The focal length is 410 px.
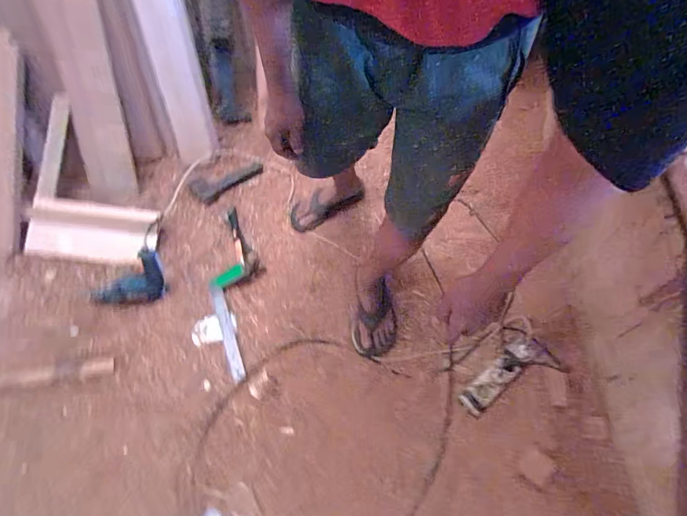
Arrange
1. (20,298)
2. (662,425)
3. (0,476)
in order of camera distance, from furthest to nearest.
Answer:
(20,298), (0,476), (662,425)

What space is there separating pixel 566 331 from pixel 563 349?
5.4cm

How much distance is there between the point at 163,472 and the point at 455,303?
93.0cm

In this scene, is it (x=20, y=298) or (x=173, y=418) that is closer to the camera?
(x=173, y=418)

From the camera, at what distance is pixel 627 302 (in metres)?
1.083

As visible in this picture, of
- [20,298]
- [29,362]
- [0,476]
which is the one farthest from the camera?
[20,298]

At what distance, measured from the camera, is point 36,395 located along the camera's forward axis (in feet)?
3.701

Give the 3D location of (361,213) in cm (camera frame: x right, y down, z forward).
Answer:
(6.2, -15.5, 143.0)

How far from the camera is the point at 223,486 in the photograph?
1.015 m

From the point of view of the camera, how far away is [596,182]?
123.1 centimetres

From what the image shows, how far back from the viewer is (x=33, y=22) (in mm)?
1336

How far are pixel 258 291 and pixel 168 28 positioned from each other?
33.56 inches

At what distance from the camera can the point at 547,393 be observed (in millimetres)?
1115

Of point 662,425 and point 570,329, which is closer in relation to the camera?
point 662,425

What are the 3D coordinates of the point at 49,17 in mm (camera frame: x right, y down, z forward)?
(-949, -777, 1321)

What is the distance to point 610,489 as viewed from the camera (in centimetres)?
97.1

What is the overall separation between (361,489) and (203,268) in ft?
2.597

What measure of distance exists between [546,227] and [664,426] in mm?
629

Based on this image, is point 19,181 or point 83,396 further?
point 19,181

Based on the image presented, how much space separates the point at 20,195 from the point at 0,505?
3.245 ft

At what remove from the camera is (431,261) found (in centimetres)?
134.9

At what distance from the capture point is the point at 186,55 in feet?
4.275

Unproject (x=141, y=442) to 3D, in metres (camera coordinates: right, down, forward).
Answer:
(-0.534, 0.488, 1.082)
